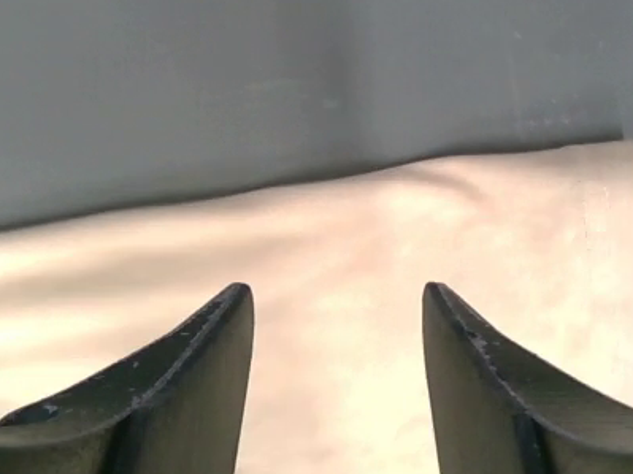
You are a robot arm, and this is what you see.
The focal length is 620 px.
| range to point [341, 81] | 21.6 cm. |
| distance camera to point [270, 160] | 22.9 cm. |
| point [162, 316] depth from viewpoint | 25.5 cm. |
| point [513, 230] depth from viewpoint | 22.3 cm. |
